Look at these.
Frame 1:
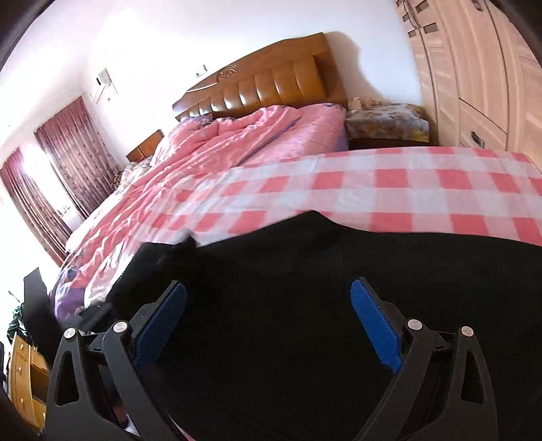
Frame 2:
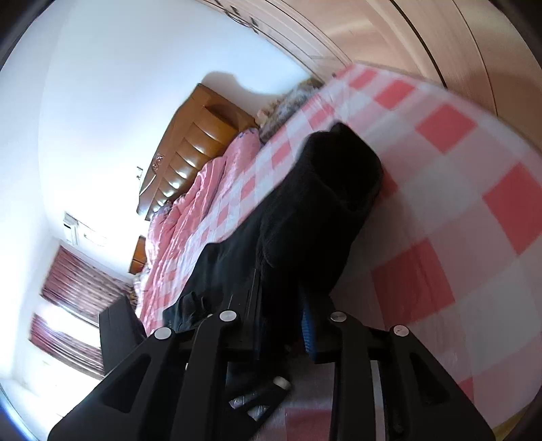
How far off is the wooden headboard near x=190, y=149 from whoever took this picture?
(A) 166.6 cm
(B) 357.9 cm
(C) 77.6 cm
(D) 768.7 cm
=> A
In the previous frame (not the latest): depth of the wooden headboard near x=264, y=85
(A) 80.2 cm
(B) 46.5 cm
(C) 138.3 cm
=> C
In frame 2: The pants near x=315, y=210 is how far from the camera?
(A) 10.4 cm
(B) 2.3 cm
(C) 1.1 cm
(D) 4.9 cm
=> A
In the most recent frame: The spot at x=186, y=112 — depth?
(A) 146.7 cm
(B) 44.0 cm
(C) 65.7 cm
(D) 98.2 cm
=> A
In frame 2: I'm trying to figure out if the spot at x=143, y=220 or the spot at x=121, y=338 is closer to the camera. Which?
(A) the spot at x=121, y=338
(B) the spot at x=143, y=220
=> A
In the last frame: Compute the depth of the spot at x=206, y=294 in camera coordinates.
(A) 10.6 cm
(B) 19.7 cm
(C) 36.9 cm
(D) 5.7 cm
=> C
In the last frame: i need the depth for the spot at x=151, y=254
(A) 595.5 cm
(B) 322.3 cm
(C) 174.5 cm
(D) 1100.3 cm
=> C
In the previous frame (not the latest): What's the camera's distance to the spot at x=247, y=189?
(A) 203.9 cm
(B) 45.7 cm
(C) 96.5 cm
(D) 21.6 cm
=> B
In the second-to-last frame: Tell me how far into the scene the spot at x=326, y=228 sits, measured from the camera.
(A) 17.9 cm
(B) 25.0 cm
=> B
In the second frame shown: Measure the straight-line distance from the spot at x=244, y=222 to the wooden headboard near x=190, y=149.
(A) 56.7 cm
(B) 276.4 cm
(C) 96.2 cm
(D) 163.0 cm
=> D
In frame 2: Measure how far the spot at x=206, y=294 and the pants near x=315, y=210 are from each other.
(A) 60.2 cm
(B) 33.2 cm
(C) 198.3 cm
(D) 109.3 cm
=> B
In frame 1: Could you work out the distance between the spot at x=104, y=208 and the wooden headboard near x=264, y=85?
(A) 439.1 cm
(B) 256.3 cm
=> B
